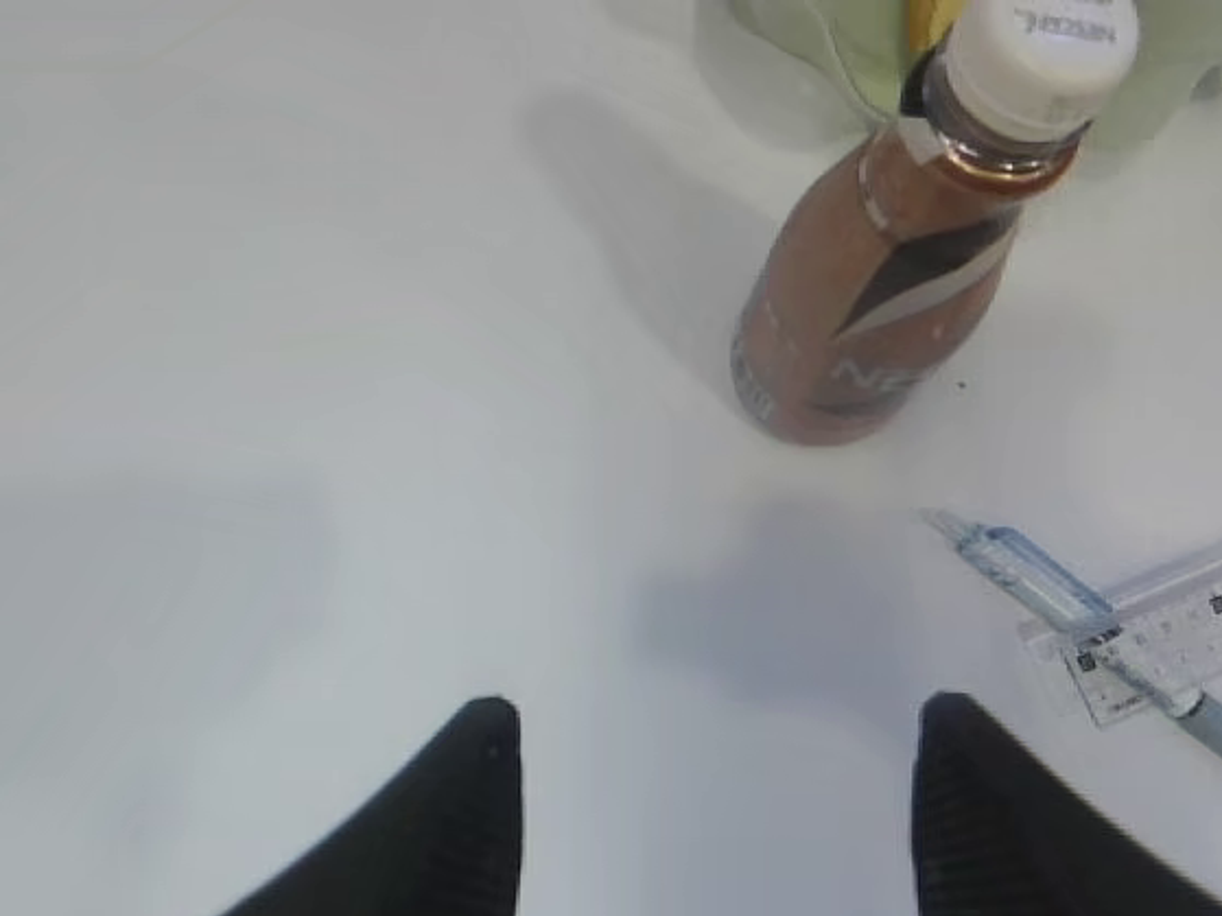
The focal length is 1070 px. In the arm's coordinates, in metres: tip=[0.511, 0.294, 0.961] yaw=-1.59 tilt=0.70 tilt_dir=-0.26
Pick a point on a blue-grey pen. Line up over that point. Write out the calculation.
Blue-grey pen: pixel (1137, 680)
Spot straight below the gripper: (575, 811)
Offset right in the image ≈ 0.167 m
Offset up in the image ≈ 0.040 m
Image right, in the arm's axes = (cos(yaw), sin(yaw)) = (cos(-1.59), sin(-1.59)) = (-0.019, -1.000)
Image up, in the arm's axes = (-sin(yaw), cos(yaw)) = (1.000, -0.019)
Move = offset right × image right + offset up × image up = 0.167 × (-0.019, -1.000) + 0.040 × (1.000, -0.019) = (0.037, -0.168) m
Goal = tip + move = (0.511, 0.294) + (0.037, -0.168) = (0.548, 0.126) m
Distance to move = √(0.037² + (-0.168)²) = 0.172 m
Lined up before moving (within 0.02 m)? 0.172 ≥ 0.02, so no
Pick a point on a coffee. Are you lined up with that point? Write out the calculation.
Coffee: pixel (910, 243)
Spot straight below the gripper: (575, 811)
Offset right in the image ≈ 0.059 m
Offset up in the image ≈ 0.119 m
Image right, in the arm's axes = (cos(yaw), sin(yaw)) = (cos(-1.59), sin(-1.59)) = (-0.019, -1.000)
Image up, in the arm's axes = (-sin(yaw), cos(yaw)) = (1.000, -0.019)
Move = offset right × image right + offset up × image up = 0.059 × (-0.019, -1.000) + 0.119 × (1.000, -0.019) = (0.118, -0.061) m
Goal = tip + move = (0.511, 0.294) + (0.118, -0.061) = (0.629, 0.233) m
Distance to move = √(0.118² + (-0.061)²) = 0.133 m
Lined up (within 0.02 m)? 0.133 ≥ 0.02, so no
